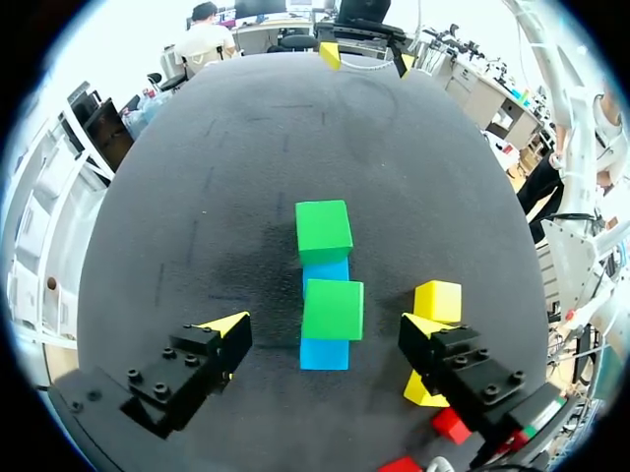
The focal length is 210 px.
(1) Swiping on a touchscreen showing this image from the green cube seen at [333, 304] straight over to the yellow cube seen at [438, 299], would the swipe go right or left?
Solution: right
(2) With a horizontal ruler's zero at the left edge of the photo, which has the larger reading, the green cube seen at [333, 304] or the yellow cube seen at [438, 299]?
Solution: the yellow cube
